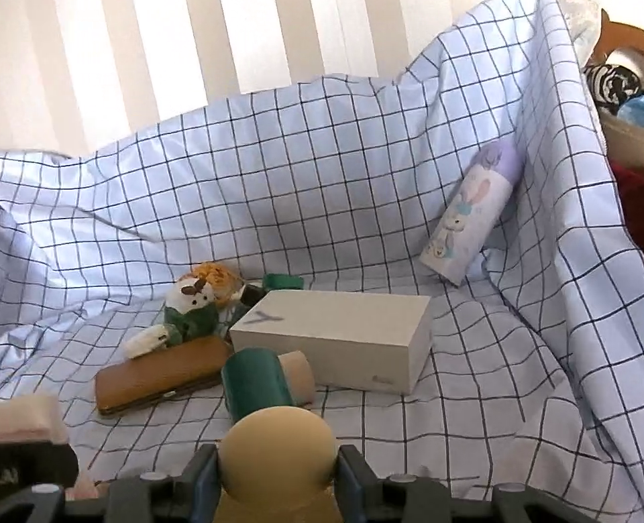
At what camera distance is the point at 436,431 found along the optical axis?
14.73 inches

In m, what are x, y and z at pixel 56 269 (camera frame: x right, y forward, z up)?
(-0.394, 0.675, -0.002)

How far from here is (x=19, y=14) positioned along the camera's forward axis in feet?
2.10

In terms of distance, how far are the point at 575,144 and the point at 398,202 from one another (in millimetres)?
285

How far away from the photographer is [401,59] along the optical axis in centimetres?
70.2

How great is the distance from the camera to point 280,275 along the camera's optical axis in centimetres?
55.4

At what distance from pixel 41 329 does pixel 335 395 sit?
439 mm

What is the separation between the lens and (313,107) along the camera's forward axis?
2.170 feet

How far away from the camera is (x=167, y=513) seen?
0.272 feet

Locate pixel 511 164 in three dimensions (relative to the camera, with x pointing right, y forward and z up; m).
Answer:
(0.234, 0.584, 0.125)

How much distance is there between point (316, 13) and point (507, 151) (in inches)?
13.24

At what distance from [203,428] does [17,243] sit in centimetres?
47.2

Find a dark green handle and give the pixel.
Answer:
[255, 381]

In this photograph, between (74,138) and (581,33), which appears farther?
(74,138)

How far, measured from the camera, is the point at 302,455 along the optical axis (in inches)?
4.85

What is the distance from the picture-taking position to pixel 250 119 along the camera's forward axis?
2.208ft

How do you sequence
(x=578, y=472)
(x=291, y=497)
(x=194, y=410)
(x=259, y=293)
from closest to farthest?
(x=291, y=497), (x=578, y=472), (x=194, y=410), (x=259, y=293)

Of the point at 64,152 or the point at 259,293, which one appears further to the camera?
the point at 64,152
